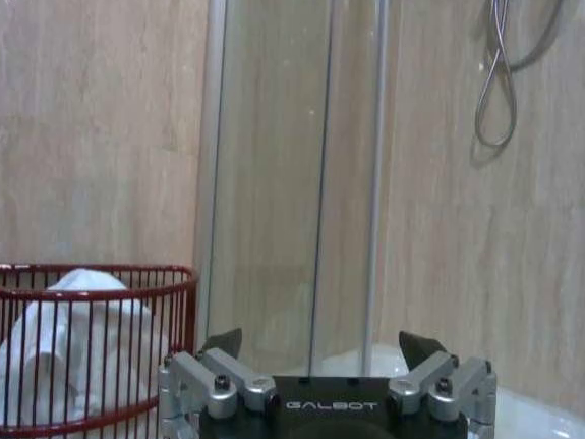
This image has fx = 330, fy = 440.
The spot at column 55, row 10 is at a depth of 62 centimetres.
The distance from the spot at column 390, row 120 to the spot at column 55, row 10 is 107 centimetres.
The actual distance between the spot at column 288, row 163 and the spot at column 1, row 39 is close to 50 centimetres.
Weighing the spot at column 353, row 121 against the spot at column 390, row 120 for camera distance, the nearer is the spot at column 353, row 121.
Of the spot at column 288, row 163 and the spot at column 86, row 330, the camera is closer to the spot at column 86, row 330.
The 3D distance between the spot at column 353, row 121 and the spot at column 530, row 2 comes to 99 centimetres.
